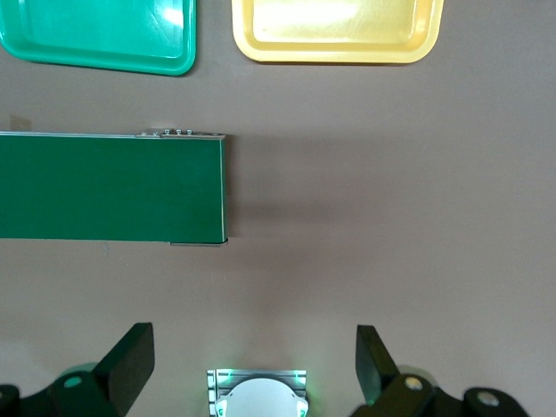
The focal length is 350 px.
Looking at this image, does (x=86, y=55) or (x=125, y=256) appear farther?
(x=125, y=256)

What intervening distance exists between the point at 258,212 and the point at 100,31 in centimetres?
33.5

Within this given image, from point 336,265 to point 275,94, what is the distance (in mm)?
299

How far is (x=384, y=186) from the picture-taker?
542 millimetres

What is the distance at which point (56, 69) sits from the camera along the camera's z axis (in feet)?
1.571

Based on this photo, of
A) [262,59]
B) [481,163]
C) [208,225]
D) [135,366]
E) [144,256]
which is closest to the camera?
[135,366]

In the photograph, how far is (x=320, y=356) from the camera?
66.9 cm

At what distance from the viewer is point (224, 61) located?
475 mm

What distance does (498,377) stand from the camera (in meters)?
0.688

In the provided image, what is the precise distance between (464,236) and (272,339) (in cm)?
39.0

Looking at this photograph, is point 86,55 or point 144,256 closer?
point 86,55

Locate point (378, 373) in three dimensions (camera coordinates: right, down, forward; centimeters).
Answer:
(3.4, 5.5, 11.5)

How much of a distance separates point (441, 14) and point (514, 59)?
0.124 metres

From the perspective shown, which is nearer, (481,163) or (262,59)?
(262,59)

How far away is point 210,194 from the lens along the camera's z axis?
0.475 meters

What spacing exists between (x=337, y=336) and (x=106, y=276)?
433 mm

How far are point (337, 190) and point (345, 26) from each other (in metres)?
0.232

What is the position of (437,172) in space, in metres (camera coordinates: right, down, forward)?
(0.249, -0.056, 0.533)

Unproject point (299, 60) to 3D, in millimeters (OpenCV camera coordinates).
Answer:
(29, -196, 454)

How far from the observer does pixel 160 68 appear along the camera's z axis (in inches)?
18.00

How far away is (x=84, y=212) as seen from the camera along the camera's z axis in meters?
0.480

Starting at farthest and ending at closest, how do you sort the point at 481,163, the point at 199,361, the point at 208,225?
the point at 199,361, the point at 481,163, the point at 208,225

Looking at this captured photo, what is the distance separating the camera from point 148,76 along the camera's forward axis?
482 millimetres
